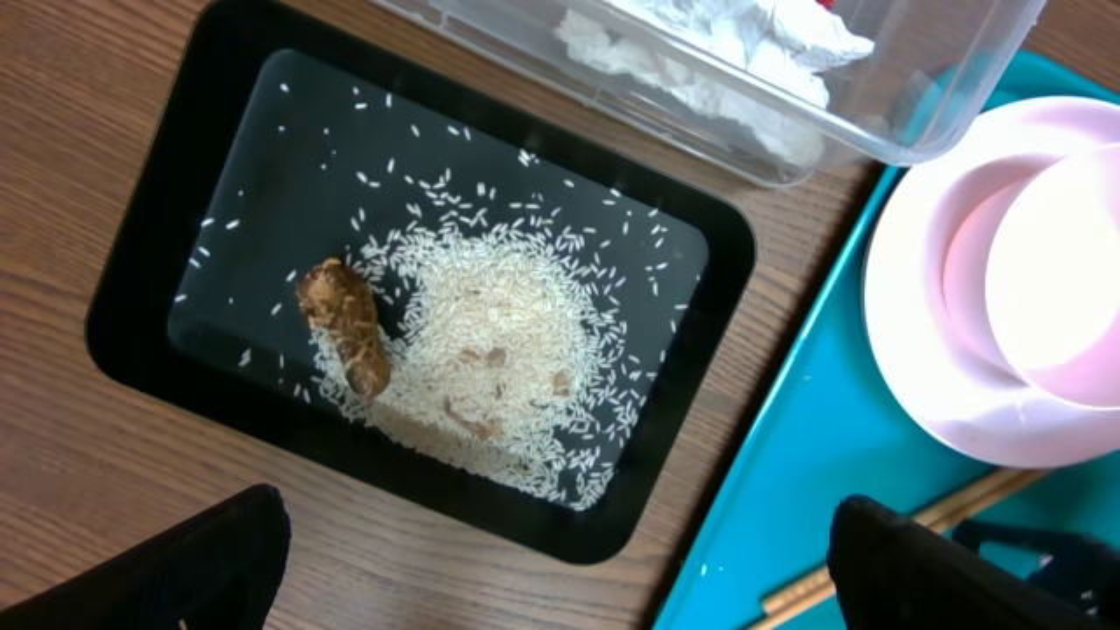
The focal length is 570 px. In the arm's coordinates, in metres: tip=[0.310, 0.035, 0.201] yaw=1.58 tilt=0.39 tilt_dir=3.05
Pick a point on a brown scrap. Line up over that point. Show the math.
Brown scrap: at (333, 291)
Going straight down, the gripper lands at: (544, 354)
Error right in the image ≈ -0.101 m
Error up in the image ≈ 0.033 m
Image right, in the arm's axes = (cos(yaw), sin(yaw)) = (cos(1.58), sin(1.58)) = (-0.009, 1.000)
Image up, in the arm's axes = (-sin(yaw), cos(yaw)) = (-1.000, -0.009)
Move = error right × image right + error up × image up = -0.101 × (-0.009, 1.000) + 0.033 × (-1.000, -0.009) = (-0.032, -0.101) m
Goal = tip + move = (0.310, 0.035) + (-0.032, -0.101) = (0.278, -0.066) m
Length of the move = √((-0.032)² + (-0.101)²) = 0.106 m
Lined up before moving (within 0.02 m)? 0.106 ≥ 0.02, so no
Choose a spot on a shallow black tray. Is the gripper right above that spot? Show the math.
Shallow black tray: at (247, 28)
Going straight down, the gripper lands at: (544, 354)
Error right in the image ≈ -0.139 m
Error up in the image ≈ 0.154 m
Image right, in the arm's axes = (cos(yaw), sin(yaw)) = (cos(1.58), sin(1.58)) = (-0.009, 1.000)
Image up, in the arm's axes = (-sin(yaw), cos(yaw)) = (-1.000, -0.009)
Move = error right × image right + error up × image up = -0.139 × (-0.009, 1.000) + 0.154 × (-1.000, -0.009) = (-0.153, -0.140) m
Goal = tip + move = (0.310, 0.035) + (-0.153, -0.140) = (0.157, -0.105) m
Length of the move = √((-0.153)² + (-0.140)²) = 0.207 m
Lined up (within 0.02 m)? 0.207 ≥ 0.02, so no
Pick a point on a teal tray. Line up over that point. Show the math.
Teal tray: at (833, 445)
Going straight down, the gripper lands at: (544, 354)
Error right in the image ≈ 0.158 m
Error up in the image ≈ -0.050 m
Image right, in the arm's axes = (cos(yaw), sin(yaw)) = (cos(1.58), sin(1.58)) = (-0.009, 1.000)
Image up, in the arm's axes = (-sin(yaw), cos(yaw)) = (-1.000, -0.009)
Move = error right × image right + error up × image up = 0.158 × (-0.009, 1.000) + (-0.050) × (-1.000, -0.009) = (0.049, 0.158) m
Goal = tip + move = (0.310, 0.035) + (0.049, 0.158) = (0.359, 0.193) m
Length of the move = √(0.049² + 0.158²) = 0.165 m
Lined up before moving (within 0.02 m)? 0.165 ≥ 0.02, so no
